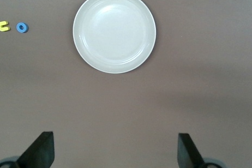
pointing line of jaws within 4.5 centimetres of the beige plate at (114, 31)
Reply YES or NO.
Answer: NO
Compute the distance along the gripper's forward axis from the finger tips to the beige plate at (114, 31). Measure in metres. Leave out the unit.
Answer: 0.371
